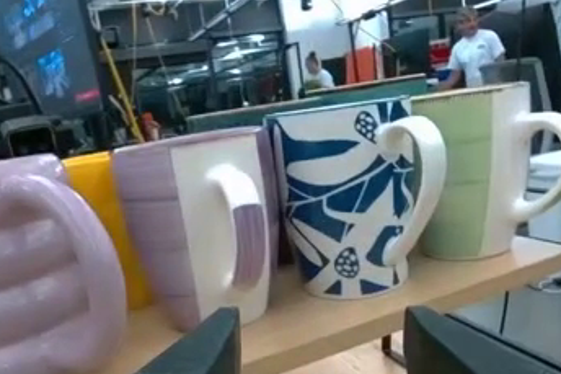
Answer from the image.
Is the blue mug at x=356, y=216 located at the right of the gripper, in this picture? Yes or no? Yes.
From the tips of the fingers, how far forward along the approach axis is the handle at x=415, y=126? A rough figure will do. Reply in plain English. Measured along the approach axis, the fingertips are short of the handle at x=415, y=126 by 0.16 m.
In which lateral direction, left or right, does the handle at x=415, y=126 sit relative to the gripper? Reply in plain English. Compared with the jaws, the handle at x=415, y=126 is off to the right.
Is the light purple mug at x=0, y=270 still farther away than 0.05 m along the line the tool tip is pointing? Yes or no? Yes.
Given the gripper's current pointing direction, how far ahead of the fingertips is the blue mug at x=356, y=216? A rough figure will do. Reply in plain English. For the fingertips to be even with the blue mug at x=356, y=216, the arm must advance 0.17 m.
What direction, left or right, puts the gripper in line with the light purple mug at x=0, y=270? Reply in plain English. In this image, the light purple mug at x=0, y=270 sits on the gripper's left.
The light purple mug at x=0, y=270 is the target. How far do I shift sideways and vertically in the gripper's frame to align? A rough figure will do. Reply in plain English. To center the light purple mug at x=0, y=270 on the tool axis, the gripper moves 0.13 m to the left and 0.04 m down.
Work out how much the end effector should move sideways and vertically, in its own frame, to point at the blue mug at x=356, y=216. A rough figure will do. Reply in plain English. The sideways and vertical offset from the gripper's axis to the blue mug at x=356, y=216 is 0.03 m to the right and 0.04 m down.
